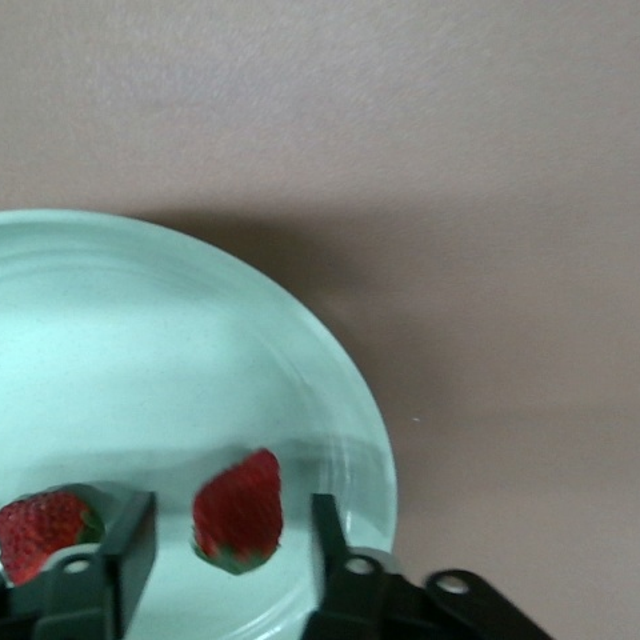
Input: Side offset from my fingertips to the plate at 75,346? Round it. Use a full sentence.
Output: To be in line with the plate at 75,346, the fingertips should slide 5 cm left.
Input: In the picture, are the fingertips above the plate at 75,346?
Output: No.
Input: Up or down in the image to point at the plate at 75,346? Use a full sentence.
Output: From the wrist cam's viewpoint, getting the tool on the plate at 75,346 means going up.
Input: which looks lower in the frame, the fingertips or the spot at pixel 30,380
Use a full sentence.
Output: The fingertips are lower in the frame.
